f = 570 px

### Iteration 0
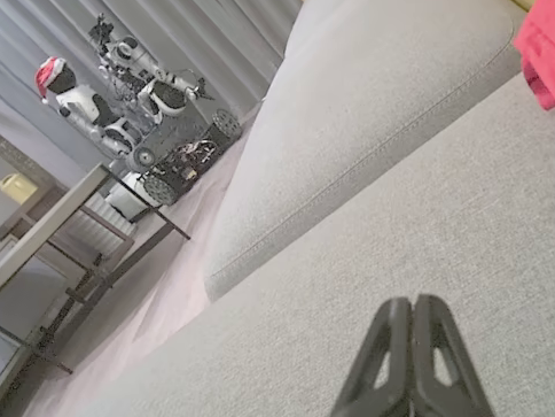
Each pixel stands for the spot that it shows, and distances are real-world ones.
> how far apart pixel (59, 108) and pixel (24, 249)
Approximately 6 feet.
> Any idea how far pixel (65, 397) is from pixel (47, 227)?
My estimate is 2 feet.
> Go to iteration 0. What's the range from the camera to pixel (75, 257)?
Depth: 10 feet.

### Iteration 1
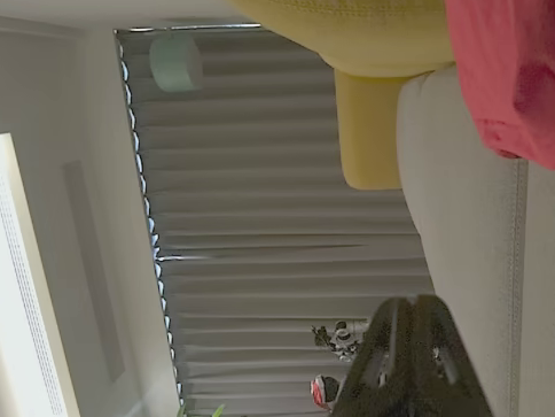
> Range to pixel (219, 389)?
Maybe 14 feet.
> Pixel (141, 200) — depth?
I'd estimate 14 feet.
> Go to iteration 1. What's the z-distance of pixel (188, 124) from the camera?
The camera is 13 feet from pixel (188, 124).
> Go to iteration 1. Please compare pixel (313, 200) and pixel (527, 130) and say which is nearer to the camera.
It looks like pixel (527, 130) is nearer.
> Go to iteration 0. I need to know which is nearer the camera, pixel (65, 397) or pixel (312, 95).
Should be pixel (312, 95).
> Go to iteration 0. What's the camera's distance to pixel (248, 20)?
The depth is 13 feet.
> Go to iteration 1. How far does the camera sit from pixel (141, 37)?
It's 13 feet away.
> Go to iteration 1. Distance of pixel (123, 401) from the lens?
Depth: 14 feet.
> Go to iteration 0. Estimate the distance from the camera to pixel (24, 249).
8 feet, roughly.
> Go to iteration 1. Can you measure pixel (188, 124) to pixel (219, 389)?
It comes to 6 feet.
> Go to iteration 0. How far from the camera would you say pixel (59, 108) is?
It's roughly 13 feet from the lens.
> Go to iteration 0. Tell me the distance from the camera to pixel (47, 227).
Its depth is about 8 feet.
